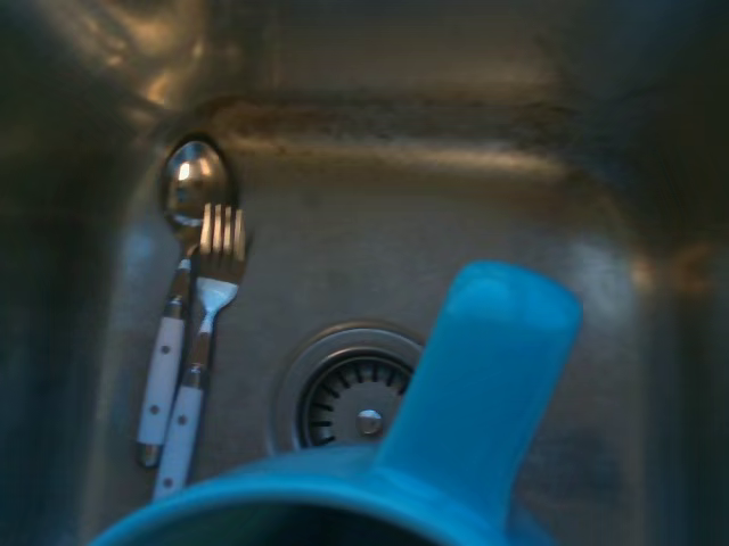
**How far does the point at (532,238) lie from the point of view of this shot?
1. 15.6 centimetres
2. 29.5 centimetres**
2. 29.5 centimetres

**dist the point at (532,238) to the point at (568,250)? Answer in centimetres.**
1.6 centimetres

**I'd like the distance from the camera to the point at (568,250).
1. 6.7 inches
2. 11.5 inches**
2. 11.5 inches

